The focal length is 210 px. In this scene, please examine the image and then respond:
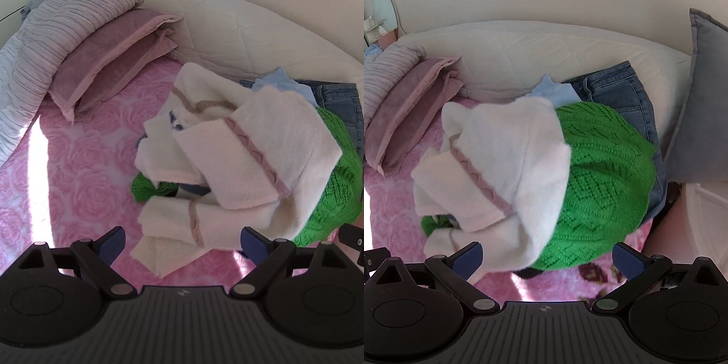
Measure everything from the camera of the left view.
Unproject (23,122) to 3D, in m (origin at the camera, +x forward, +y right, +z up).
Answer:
(0.467, -0.469, 0.173)

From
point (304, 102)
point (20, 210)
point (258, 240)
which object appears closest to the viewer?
point (258, 240)

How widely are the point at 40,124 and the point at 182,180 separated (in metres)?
0.553

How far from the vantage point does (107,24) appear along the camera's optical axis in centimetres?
48.4

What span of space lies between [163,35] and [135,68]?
157 millimetres

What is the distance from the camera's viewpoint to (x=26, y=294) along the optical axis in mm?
48

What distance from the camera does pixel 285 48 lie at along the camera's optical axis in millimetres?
440

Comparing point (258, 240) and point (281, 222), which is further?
point (281, 222)

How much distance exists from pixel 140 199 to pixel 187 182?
0.461ft

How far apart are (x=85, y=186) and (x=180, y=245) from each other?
275mm

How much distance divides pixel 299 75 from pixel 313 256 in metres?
0.556

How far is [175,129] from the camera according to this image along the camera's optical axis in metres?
0.311

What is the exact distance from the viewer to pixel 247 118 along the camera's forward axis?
0.304m

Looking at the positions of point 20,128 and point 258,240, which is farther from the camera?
point 20,128

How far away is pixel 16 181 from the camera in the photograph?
0.474 metres

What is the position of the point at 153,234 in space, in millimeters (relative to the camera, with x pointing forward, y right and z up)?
(406, -56, -104)

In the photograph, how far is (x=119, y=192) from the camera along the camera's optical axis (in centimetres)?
48.1

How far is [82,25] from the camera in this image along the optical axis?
419 millimetres

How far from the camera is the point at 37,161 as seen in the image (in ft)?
1.657

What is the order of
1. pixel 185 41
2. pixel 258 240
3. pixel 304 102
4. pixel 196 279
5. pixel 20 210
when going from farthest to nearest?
pixel 185 41 → pixel 20 210 → pixel 196 279 → pixel 304 102 → pixel 258 240

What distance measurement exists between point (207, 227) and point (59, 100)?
0.525 m

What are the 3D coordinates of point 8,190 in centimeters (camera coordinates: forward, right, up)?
(46.1, -51.6, -2.8)
